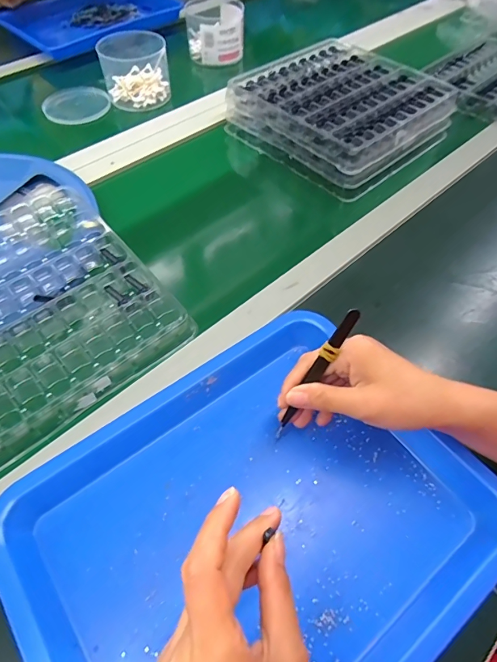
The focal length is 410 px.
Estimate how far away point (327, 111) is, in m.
0.615
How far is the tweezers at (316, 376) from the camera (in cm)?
33.0
